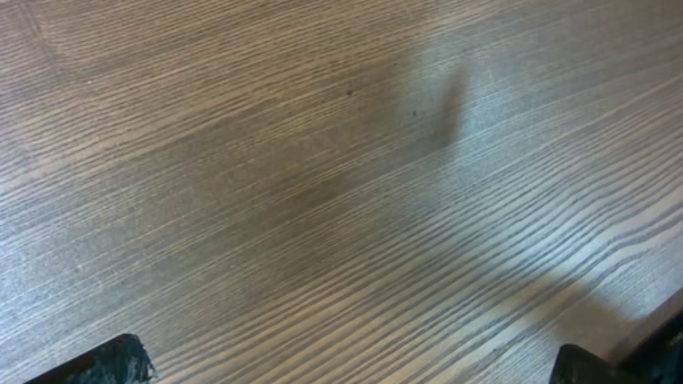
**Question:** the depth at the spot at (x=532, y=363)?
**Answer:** approx. 364 millimeters

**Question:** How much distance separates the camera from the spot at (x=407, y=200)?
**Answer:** approx. 326 millimeters

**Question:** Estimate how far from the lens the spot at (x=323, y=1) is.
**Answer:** approx. 307 millimeters

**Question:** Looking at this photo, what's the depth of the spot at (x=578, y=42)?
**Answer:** approx. 383 millimeters

